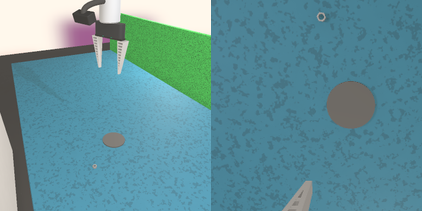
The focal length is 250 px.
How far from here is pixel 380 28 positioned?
0.419 meters

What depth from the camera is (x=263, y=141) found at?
1.632 ft

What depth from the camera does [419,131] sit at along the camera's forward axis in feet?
1.473

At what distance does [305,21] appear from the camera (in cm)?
43.5

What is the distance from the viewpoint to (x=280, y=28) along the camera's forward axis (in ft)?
1.457

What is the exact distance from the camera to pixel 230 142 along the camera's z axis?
0.507 meters
